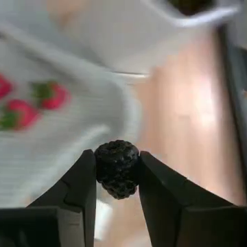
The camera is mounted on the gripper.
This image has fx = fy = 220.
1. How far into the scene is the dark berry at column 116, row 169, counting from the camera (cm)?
9.5 cm
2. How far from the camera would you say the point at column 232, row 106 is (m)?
0.379 m
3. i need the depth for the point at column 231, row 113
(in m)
0.381 m
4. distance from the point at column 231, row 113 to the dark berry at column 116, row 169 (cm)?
33.8 cm
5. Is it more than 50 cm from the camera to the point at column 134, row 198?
nope
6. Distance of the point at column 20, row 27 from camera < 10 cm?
nope
